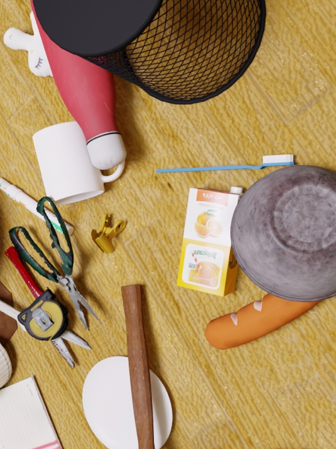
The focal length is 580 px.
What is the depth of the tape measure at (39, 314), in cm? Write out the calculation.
Edge pixels: (29, 334), (62, 304)
True size parallel to the image plane ≈ 6.1 cm
Size in pixels = sqrt((62 - 29)^2 + (334 - 304)^2) = 45 px
Distance = focal length * true size / size in pixels = 580 * 6.1 / 45 = 78.6 cm
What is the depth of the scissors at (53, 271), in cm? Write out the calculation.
Edge pixels: (43, 197), (88, 328)
True size parallel to the image plane ≈ 19.0 cm
Size in pixels = sqrt((88 - 43)^2 + (328 - 197)^2) = 139 px
Distance = focal length * true size / size in pixels = 580 * 19.0 / 139 = 79.3 cm
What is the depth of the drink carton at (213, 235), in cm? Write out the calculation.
Edge pixels: (232, 187), (218, 296)
True size parallel to the image plane ≈ 12.7 cm
Size in pixels = sqrt((232 - 218)^2 + (296 - 187)^2) = 110 px
Distance = focal length * true size / size in pixels = 580 * 12.7 / 110 = 67.0 cm
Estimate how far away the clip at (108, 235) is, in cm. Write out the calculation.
Edge pixels: (120, 219), (104, 252)
True size parallel to the image plane ≈ 4.8 cm
Size in pixels = sqrt((120 - 104)^2 + (252 - 219)^2) = 37 px
Distance = focal length * true size / size in pixels = 580 * 4.8 / 37 = 75.2 cm
